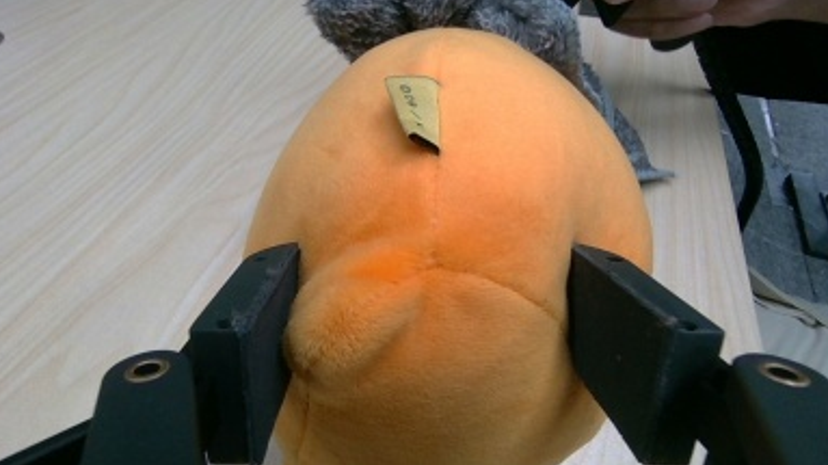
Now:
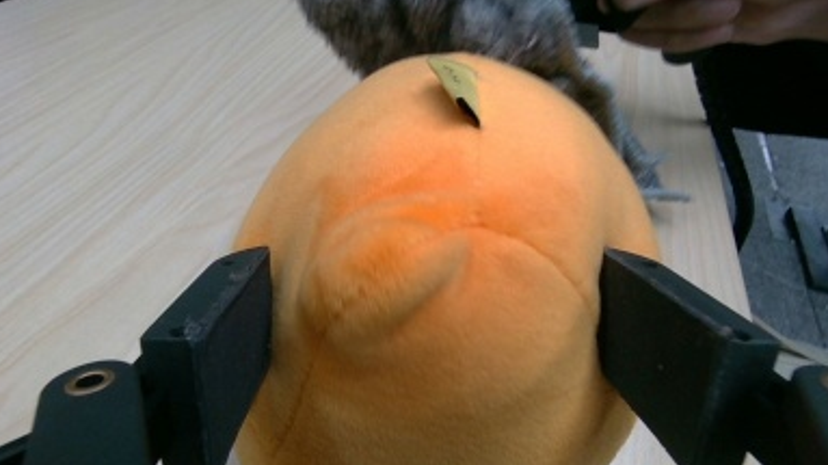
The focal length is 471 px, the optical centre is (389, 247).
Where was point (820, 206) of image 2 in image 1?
[819, 172]
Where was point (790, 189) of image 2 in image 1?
[790, 155]
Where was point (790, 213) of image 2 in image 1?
[789, 179]
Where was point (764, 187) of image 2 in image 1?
[765, 153]
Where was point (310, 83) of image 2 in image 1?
[322, 56]
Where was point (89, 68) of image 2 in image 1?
[103, 43]
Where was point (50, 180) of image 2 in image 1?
[79, 156]
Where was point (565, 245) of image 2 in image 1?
moved
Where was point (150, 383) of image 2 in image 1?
on the gripper
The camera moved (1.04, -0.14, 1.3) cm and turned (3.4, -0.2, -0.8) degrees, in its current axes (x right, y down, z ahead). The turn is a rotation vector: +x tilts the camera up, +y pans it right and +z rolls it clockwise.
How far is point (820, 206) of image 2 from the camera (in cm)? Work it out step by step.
In image 1: (819, 172)
Lens distortion: small
Corrected for the turn = (819, 172) rotated by (-3.4, 0.2, 0.8) degrees = (820, 206)
Disparity in x = 820 − 820 = 0 px, too small to triangulate
Depth ≈ 126.2 cm
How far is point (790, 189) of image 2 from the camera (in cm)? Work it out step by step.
In image 1: (790, 155)
Lens distortion: small
Corrected for the turn = (790, 155) rotated by (-3.4, 0.2, 0.8) degrees = (790, 189)
Disparity in x = 790 − 790 = 0 px, too small to triangulate
Depth ≈ 131.6 cm
